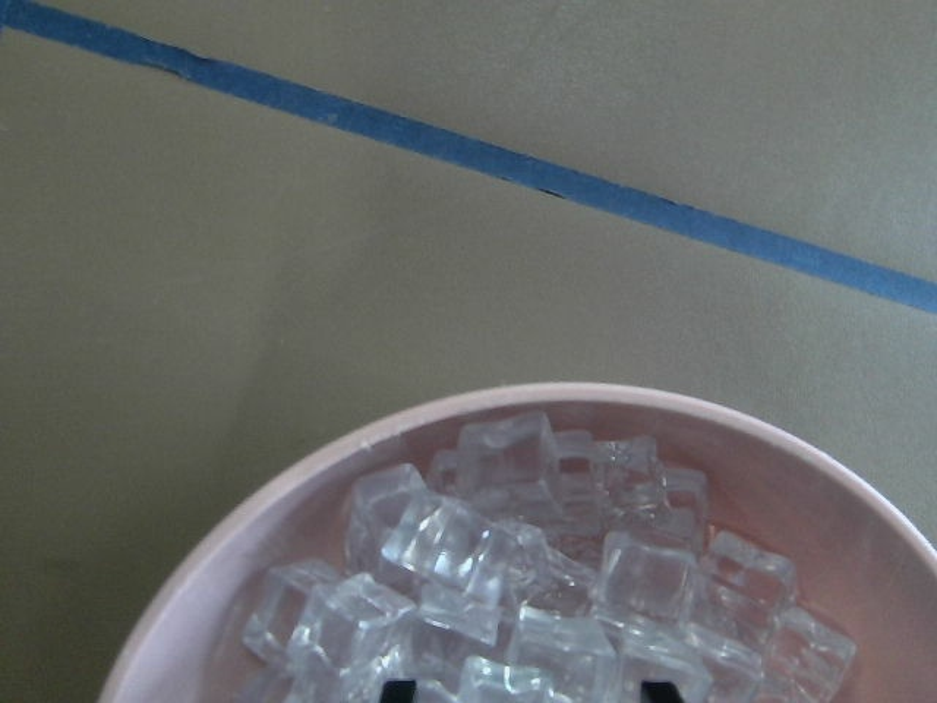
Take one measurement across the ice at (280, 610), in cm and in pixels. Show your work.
Physical size ≈ 2.9 cm
Endpoints: (254, 654), (311, 560)
Size in the image = √((311 − 254)² + (654 − 560)²) = 110 px
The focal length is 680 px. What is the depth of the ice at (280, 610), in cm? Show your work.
Depth = focal length × physical size ÷ size in the image = 680 × 2.9 ÷ 110 = 17.9 cm
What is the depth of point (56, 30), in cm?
21.8
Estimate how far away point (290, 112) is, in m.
0.223
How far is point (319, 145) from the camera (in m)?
0.224
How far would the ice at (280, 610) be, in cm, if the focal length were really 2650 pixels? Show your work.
Depth = focal length × physical size ÷ size in the image = 2650 × 2.9 ÷ 110 = 69.9 cm
